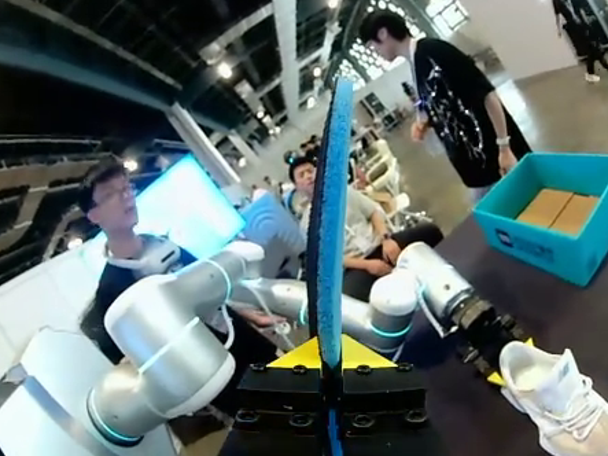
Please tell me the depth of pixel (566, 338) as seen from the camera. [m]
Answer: Around 0.342 m
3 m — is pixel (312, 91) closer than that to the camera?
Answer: No
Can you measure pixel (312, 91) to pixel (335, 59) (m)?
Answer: Around 1.107 m
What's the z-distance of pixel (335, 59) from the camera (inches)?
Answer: Around 264.7 in
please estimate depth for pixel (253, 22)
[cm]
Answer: Around 472.2 cm
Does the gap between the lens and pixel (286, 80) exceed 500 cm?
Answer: Yes
